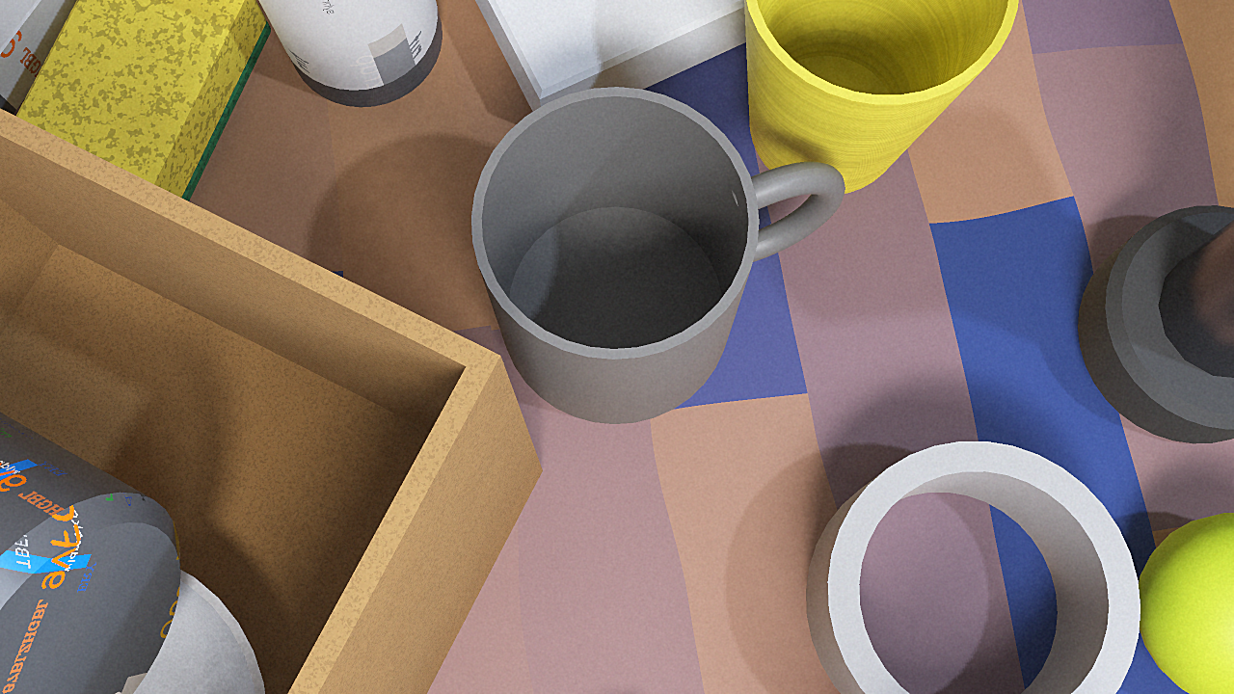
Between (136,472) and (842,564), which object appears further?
(136,472)

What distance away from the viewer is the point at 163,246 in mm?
346

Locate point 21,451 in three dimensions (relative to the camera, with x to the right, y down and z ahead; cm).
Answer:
(-16.0, 2.8, 35.0)

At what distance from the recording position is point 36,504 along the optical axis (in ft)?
1.09

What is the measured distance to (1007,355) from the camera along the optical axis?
1.529 feet

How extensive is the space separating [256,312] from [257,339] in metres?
0.07

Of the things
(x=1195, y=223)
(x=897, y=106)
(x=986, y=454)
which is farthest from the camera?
(x=1195, y=223)

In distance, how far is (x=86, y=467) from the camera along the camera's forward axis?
359 mm

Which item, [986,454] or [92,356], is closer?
[986,454]

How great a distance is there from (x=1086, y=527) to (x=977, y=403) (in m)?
0.07

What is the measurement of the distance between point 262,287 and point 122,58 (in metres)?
0.18

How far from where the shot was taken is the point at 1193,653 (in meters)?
0.40

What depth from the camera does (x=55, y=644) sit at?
0.34 m

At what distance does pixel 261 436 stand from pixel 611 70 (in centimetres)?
17.7

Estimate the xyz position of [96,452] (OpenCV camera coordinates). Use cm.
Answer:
(-18.1, 3.7, 45.4)

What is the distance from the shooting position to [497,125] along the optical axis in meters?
0.49

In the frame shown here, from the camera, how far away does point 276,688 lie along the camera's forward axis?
0.43 meters
